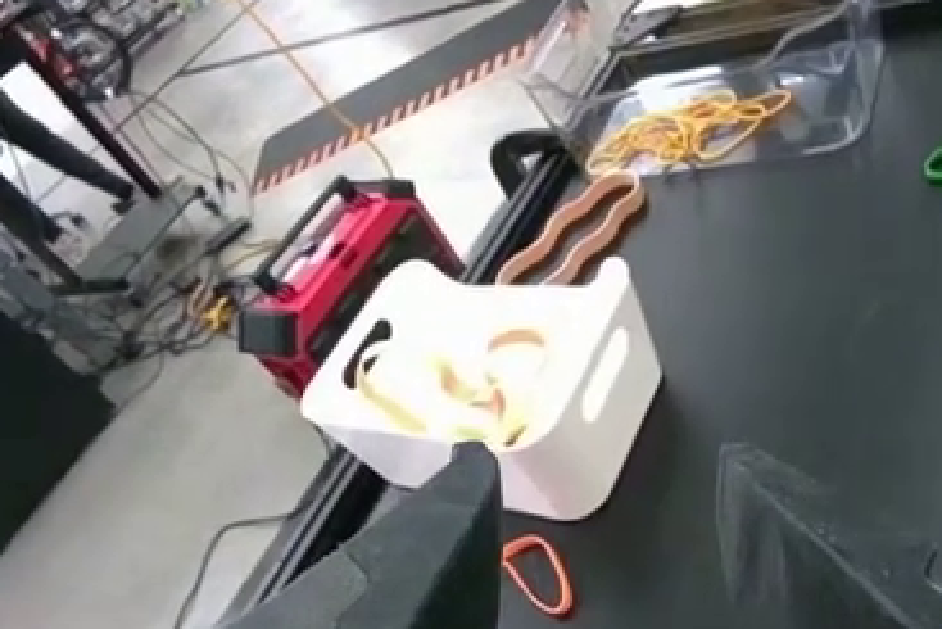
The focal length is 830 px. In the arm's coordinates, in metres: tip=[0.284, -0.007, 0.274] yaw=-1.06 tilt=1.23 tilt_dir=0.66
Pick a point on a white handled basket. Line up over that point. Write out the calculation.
White handled basket: at (591, 388)
Where the gripper would land: below the picture
Offset right in the picture: about -0.070 m
Offset up in the picture: about 0.242 m
Picture right, in the arm's axes = (cos(yaw), sin(yaw)) = (cos(-1.06), sin(-1.06)) = (0.489, -0.872)
Picture up, in the arm's axes = (-sin(yaw), cos(yaw)) = (0.872, 0.489)
Move = offset right * picture right + offset up * picture up = -0.070 * (0.489, -0.872) + 0.242 * (0.872, 0.489) = (0.177, 0.179) m
Target = tip + move = (0.284, -0.007) + (0.177, 0.179) = (0.461, 0.172) m
Distance to move = sqrt(0.177^2 + 0.179^2) = 0.252 m
Lined up to begin with (within 0.02 m)? 0.252 >= 0.02, so no
